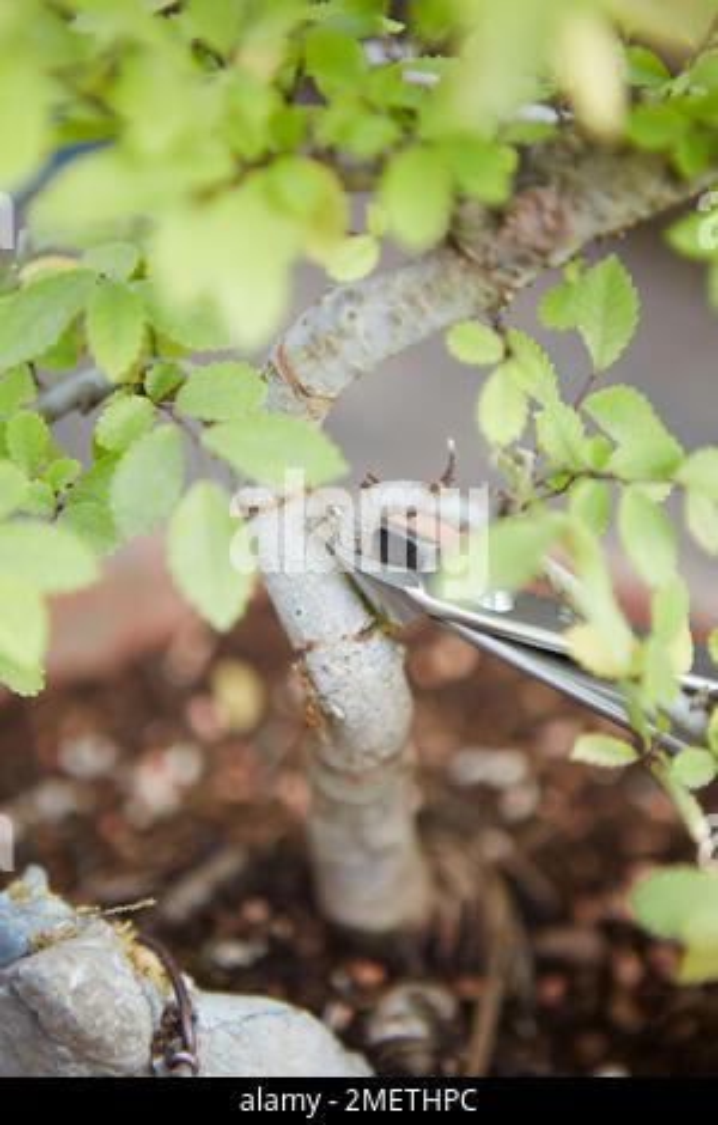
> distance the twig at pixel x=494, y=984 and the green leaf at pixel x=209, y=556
18.9 centimetres.
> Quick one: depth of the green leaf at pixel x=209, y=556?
28.6 centimetres.
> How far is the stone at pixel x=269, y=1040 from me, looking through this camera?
37.8 centimetres.
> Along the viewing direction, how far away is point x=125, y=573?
52.7 centimetres.
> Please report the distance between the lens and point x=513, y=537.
28.0 centimetres.
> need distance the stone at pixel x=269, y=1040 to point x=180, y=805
12.4 centimetres.
